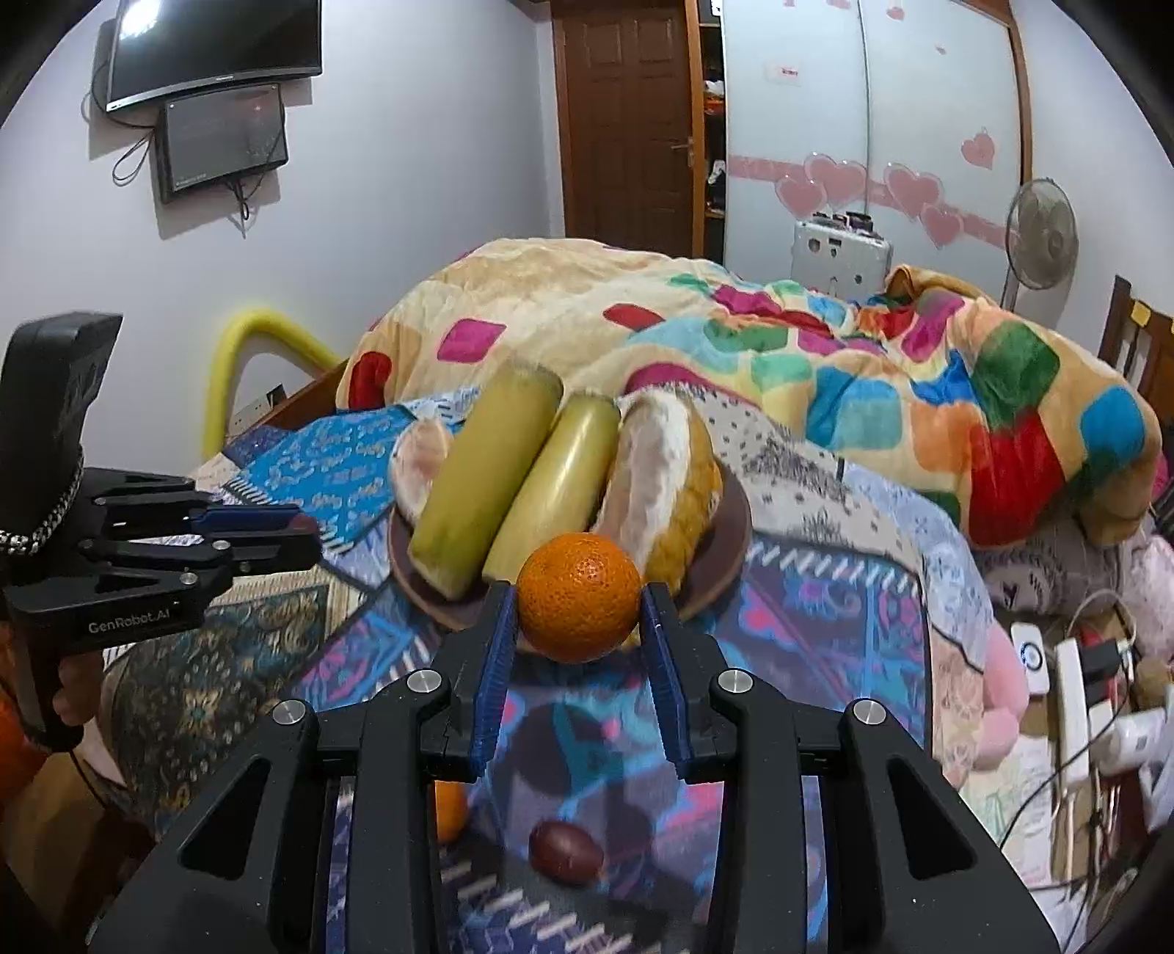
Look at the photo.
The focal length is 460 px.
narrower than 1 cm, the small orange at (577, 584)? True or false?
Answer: False
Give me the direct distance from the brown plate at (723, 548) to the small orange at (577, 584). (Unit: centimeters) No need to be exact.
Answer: 13 cm
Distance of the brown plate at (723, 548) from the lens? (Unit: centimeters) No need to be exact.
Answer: About 21 cm.
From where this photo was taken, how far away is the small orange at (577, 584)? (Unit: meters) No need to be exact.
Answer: Maybe 0.10 m.
